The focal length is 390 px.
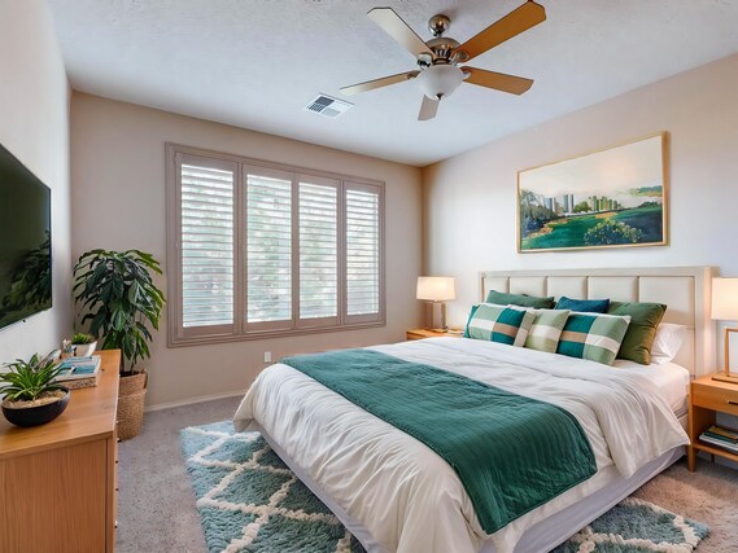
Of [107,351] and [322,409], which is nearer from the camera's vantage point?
[322,409]

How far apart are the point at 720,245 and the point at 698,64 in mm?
1295

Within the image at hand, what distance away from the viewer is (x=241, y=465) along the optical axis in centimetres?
257

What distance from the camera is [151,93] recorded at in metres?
3.29

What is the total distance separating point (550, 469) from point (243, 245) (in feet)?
10.9

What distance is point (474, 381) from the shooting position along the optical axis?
89.4 inches

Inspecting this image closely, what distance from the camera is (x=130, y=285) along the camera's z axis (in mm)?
3031

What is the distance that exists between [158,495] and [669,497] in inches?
115

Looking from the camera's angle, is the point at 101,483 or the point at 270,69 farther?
the point at 270,69

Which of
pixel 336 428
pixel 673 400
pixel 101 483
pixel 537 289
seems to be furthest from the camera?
pixel 537 289

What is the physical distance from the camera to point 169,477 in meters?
2.47

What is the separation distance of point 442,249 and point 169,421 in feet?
11.7

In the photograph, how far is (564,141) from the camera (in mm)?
3692

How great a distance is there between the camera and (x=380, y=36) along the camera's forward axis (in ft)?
8.16

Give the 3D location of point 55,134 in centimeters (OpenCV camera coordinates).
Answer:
(-205, -93, 256)

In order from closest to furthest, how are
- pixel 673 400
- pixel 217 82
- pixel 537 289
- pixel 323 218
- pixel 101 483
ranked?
pixel 101 483
pixel 673 400
pixel 217 82
pixel 537 289
pixel 323 218

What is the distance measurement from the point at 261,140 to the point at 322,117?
819 millimetres

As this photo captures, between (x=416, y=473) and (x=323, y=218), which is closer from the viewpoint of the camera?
(x=416, y=473)

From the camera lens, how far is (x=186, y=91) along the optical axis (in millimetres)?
3233

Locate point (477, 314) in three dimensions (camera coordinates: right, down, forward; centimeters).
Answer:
(101, 35, 365)

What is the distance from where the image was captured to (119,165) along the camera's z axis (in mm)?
3468

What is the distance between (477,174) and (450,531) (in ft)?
13.2

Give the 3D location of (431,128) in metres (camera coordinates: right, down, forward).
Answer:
(0.64, -1.51, 4.03)
